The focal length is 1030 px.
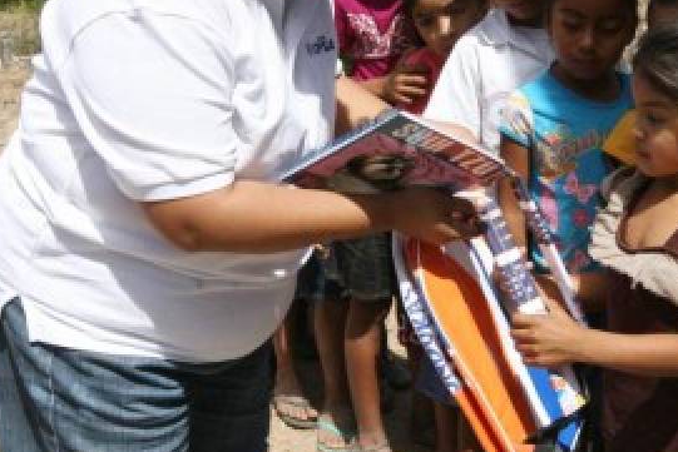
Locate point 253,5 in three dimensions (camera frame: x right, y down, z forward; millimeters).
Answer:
(-123, -326, 1538)

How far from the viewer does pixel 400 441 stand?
10.7 ft

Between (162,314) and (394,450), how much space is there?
1711 mm

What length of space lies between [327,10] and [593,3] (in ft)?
2.26

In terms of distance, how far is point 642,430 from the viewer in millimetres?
1907

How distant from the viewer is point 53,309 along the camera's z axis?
65.0 inches

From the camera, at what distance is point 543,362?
1821 millimetres

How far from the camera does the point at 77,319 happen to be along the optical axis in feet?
5.39

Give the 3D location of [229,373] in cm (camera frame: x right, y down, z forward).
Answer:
(-19, 27, 191)

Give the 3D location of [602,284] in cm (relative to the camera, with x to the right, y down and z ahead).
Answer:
(55, 12, 210)

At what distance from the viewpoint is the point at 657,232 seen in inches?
72.1

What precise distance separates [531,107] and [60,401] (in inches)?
45.3

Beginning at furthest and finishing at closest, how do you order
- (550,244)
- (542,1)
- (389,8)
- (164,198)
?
(389,8), (542,1), (550,244), (164,198)

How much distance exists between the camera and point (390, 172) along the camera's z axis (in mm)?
1644

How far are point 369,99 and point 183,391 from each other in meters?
0.71

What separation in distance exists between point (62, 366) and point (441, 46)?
153 centimetres

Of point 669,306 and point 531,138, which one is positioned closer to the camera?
point 669,306

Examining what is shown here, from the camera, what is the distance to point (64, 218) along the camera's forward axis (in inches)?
62.9

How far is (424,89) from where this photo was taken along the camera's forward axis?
9.29ft

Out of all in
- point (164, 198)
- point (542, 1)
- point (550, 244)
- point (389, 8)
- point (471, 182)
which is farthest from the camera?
point (389, 8)

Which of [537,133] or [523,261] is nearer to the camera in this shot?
[523,261]

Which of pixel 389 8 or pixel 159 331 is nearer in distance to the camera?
pixel 159 331

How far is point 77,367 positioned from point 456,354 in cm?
68
